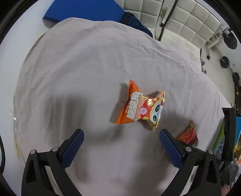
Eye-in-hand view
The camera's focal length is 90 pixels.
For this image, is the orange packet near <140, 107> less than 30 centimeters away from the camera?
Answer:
yes
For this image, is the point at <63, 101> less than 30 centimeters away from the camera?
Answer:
yes
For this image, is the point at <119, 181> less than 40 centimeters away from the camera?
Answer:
yes
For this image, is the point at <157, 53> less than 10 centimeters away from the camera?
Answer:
no
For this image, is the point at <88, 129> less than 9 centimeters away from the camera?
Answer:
no
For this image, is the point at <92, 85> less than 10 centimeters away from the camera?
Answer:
no
